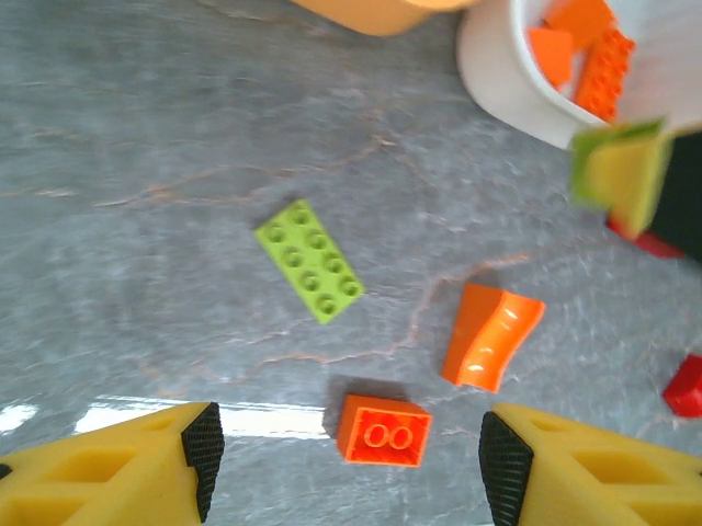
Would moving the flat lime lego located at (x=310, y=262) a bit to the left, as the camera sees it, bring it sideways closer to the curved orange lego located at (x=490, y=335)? no
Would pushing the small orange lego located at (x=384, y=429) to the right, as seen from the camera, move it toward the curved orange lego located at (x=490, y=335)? yes
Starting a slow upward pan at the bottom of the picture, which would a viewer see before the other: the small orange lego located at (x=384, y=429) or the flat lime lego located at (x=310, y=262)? the small orange lego
